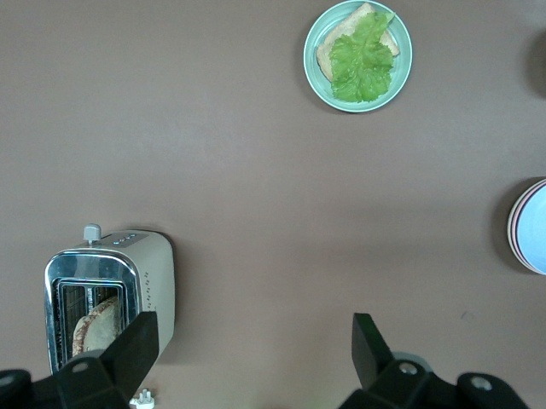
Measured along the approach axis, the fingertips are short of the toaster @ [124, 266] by 34 cm.
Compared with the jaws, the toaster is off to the left.
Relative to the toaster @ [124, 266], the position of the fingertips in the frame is lower.
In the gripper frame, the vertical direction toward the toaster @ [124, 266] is down.
